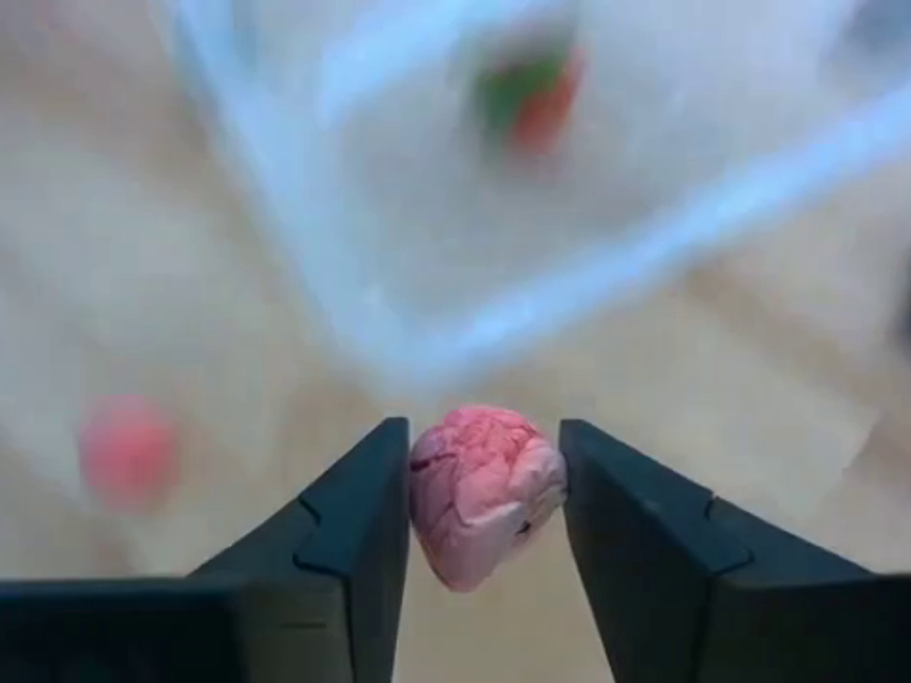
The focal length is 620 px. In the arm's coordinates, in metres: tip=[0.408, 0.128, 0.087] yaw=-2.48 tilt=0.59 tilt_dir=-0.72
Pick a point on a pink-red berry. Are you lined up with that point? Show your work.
Pink-red berry: at (484, 496)
Spot straight below the gripper: (501, 443)
Offset right in the picture ≈ -0.002 m
Offset up in the picture ≈ -0.009 m
Picture right, in the arm's axes = (cos(yaw), sin(yaw)) = (cos(-2.48), sin(-2.48)) = (-0.789, -0.614)
Picture up, in the arm's axes = (-sin(yaw), cos(yaw)) = (0.614, -0.789)
Move = offset right × picture right + offset up × picture up = -0.002 × (-0.789, -0.614) + (-0.009) × (0.614, -0.789) = (-0.004, 0.008) m
New position = tip + move = (0.408, 0.128) + (-0.004, 0.008) = (0.404, 0.136) m
Length of the move = √((-0.004)² + 0.008²) = 0.009 m
Lined up (within 0.02 m)? 0.009 < 0.02, so yes
